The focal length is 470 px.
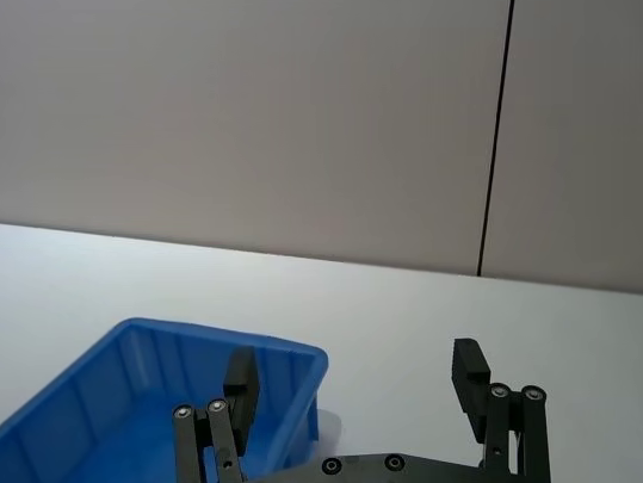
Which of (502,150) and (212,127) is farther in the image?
(212,127)

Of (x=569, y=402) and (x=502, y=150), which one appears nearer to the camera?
(x=569, y=402)

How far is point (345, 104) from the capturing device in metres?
0.53

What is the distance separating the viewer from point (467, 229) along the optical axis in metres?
0.55

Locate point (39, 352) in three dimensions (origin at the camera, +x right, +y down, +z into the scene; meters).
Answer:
(-0.279, 0.110, 0.475)

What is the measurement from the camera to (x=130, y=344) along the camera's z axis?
1.284 feet

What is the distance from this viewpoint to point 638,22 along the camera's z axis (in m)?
0.41

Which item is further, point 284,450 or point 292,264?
point 292,264

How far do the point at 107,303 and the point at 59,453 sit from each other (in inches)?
9.35

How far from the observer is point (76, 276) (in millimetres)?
601

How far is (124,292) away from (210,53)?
298mm

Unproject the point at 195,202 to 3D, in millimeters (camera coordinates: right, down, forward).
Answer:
(-170, -53, 643)

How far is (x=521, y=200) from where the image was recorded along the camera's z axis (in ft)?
1.70

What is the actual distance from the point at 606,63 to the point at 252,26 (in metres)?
0.37

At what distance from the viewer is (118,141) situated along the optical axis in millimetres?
630

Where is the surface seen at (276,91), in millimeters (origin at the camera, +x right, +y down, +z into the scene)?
(-52, -173, 541)

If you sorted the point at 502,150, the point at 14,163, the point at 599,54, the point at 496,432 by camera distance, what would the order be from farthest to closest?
the point at 14,163, the point at 502,150, the point at 599,54, the point at 496,432

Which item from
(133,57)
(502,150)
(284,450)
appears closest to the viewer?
(284,450)

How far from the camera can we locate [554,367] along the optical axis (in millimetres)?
421

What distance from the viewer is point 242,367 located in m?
0.16

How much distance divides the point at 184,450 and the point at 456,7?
0.47m

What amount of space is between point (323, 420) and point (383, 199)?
0.28m

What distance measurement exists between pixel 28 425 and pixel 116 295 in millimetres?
265
